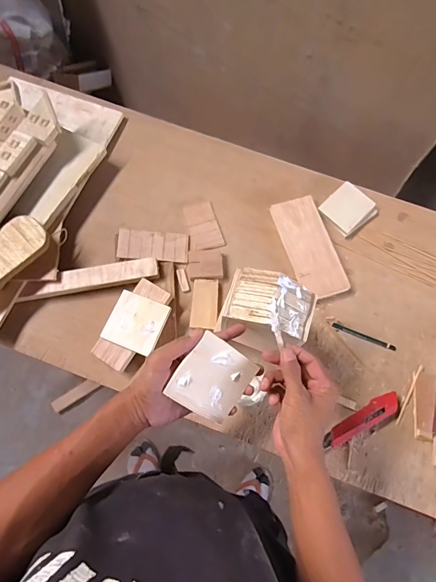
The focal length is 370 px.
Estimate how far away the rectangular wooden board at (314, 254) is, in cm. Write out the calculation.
Opposite edges: (288, 200), (331, 297)
Physical size ≈ 19.6 cm
Size in pixels = √((331 - 288)² + (297 - 200)²) = 106 px
Depth = focal length · physical size / size in pixels = 370 · 19.6 / 106 = 68.4 cm
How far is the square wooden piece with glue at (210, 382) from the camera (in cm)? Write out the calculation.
Opposite edges: (233, 346), (190, 411)
Physical size ≈ 9.4 cm
Size in pixels = √((233 - 190)² + (411 - 346)²) = 78 px
Depth = focal length · physical size / size in pixels = 370 · 9.4 / 78 = 44.6 cm
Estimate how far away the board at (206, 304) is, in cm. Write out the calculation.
Opposite edges: (207, 279), (203, 329)
Physical size ≈ 8.8 cm
Size in pixels = √((207 - 203)² + (329 - 279)²) = 50 px
Depth = focal length · physical size / size in pixels = 370 · 8.8 / 50 = 65.1 cm
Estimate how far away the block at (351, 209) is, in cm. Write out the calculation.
Opposite edges: (333, 224), (365, 194)
Physical size ≈ 8.5 cm
Size in pixels = √((365 - 333)² + (224 - 194)²) = 44 px
Depth = focal length · physical size / size in pixels = 370 · 8.5 / 44 = 71.5 cm
